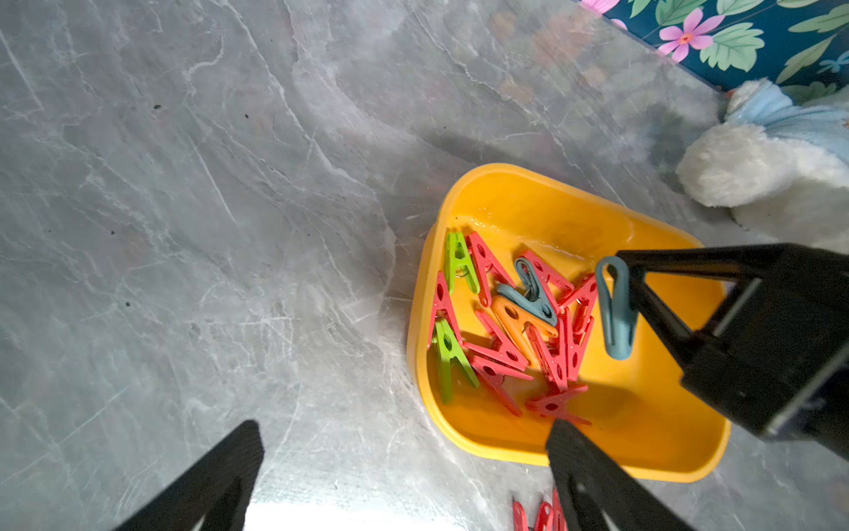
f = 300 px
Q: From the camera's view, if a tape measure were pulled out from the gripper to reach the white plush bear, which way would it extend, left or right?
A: right
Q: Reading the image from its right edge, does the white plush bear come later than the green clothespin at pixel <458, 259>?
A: no
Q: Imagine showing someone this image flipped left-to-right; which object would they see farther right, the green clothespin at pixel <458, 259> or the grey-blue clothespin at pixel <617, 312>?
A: the green clothespin
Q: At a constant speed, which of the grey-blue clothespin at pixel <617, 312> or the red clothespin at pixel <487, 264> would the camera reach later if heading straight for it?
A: the red clothespin
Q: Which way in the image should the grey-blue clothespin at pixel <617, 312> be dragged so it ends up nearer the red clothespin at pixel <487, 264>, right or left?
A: left
